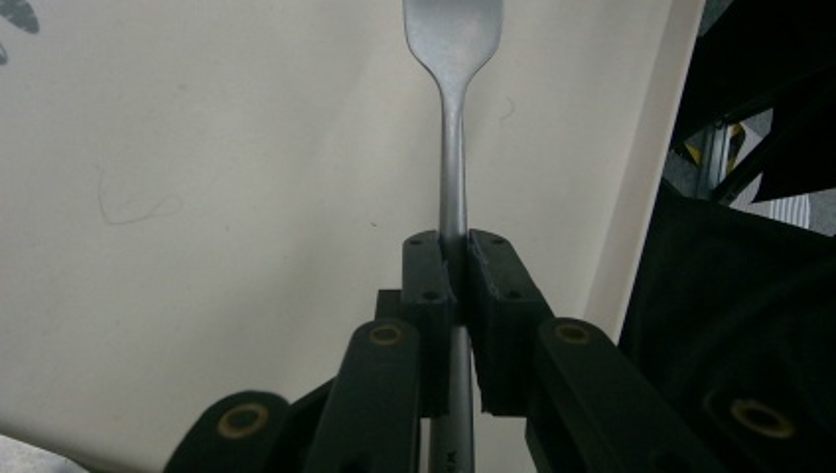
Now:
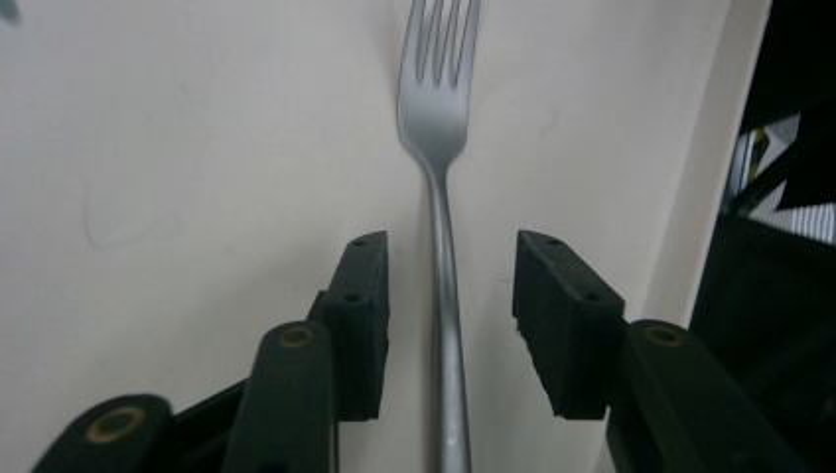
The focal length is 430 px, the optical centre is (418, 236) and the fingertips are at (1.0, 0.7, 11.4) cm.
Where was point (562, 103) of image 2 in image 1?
[521, 95]
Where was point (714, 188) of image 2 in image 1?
[652, 179]
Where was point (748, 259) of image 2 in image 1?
[705, 237]
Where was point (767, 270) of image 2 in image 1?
[723, 247]
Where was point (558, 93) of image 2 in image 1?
[517, 86]
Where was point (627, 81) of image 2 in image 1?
[579, 75]
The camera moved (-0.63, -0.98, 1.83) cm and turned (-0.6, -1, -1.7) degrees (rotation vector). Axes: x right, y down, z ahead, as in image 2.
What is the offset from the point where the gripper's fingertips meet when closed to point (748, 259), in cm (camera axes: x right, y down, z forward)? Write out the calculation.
Same point in image 1: (705, 237)
Lens distortion: small
With the camera's turn undone = (705, 237) rotated by (0.6, 1, 1.7) degrees = (716, 241)
Disparity in x = 716 - 748 = -32 px
Pixels from centre = 716 - 418 = 298 px
Depth = (focal length * move right - pixels from centre * move ahead) / disparity = (430 * (-0.63) - 298 * 1.83) / (-32) = (-270.9 - 545.34) / (-32) = -816.24 / (-32) = 25.5 cm
Right of the camera ~ 19.8 cm
Down from the camera ~ 1.3 cm
Offset = (right, down, depth) - fingertips = (19.8, 1.3, 25.5) - (1.0, 0.7, 11.4) = (18.8, 0.6, 14.1) cm
Would closing now pinch that exact spot? no
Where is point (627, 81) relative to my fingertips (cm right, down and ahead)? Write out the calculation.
Same point in image 1: (579, 75)
Lens distortion: small
With the camera's turn undone = (579, 75) rotated by (0.6, 1, 1.7) degrees = (593, 74)
Disparity in x = 593 - 627 = -34 px
Pixels from centre = 593 - 418 = 175 px
Depth = (focal length * move right - pixels from centre * move ahead) / disparity = (430 * (-0.63) - 175 * 1.83) / (-34) = (-270.9 - 320.25) / (-34) = -591.15 / (-34) = 17.4 cm
Right of the camera ~ 8.6 cm
Down from the camera ~ -6.4 cm
Offset = (right, down, depth) - fingertips = (8.6, -6.4, 17.4) - (1.0, 0.7, 11.4) = (7.6, -7.1, 6.0) cm
Would closing now pinch that exact spot? no
